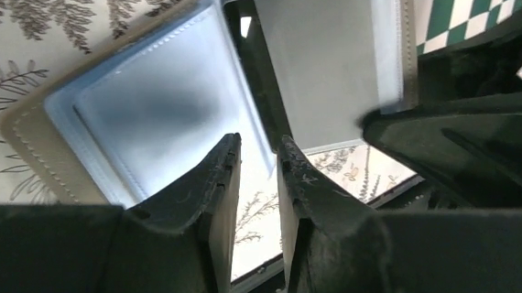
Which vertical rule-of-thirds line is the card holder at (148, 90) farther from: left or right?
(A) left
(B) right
B
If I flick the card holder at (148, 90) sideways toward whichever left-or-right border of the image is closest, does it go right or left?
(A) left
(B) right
A
